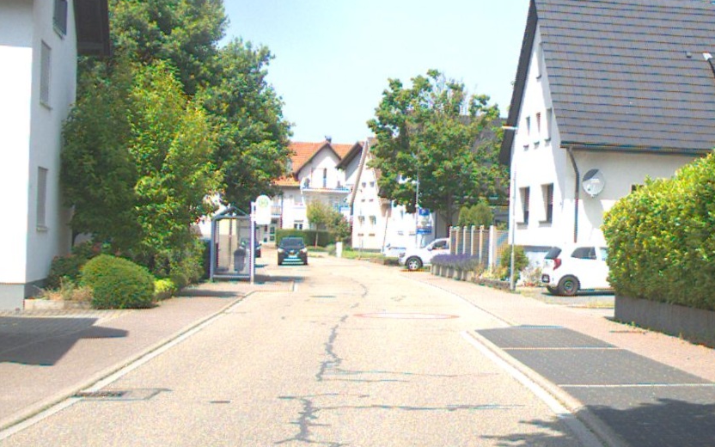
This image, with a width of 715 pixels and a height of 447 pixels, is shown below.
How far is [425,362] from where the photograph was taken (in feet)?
61.8

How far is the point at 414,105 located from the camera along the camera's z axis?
7817 centimetres

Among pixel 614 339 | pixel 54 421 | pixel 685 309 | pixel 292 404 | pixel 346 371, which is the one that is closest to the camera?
pixel 54 421

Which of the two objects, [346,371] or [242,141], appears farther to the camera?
[242,141]

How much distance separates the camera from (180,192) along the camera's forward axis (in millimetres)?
36537

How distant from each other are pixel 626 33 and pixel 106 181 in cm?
2012

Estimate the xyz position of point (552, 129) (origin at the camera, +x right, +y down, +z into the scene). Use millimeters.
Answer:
(6529, -3014, 46371)

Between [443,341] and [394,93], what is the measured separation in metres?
57.6

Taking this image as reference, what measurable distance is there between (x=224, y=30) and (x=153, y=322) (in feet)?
89.3

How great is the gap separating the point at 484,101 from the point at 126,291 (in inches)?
1933

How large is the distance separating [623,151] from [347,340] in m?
22.5

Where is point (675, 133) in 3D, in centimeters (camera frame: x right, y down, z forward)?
(1014, -275, 4355)

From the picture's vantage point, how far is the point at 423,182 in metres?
79.0

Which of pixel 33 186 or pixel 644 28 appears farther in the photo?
pixel 644 28

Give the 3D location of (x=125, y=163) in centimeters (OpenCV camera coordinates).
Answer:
(-564, -140, 3481)

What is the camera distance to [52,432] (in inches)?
469

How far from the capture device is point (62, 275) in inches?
1330

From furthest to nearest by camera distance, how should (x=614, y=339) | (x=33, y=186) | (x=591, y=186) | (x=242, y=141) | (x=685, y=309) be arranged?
1. (x=242, y=141)
2. (x=591, y=186)
3. (x=33, y=186)
4. (x=685, y=309)
5. (x=614, y=339)

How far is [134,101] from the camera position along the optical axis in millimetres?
37468

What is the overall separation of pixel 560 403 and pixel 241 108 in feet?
132

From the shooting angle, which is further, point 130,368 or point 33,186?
point 33,186

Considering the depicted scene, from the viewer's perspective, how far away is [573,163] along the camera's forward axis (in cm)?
4346

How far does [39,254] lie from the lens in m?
32.1
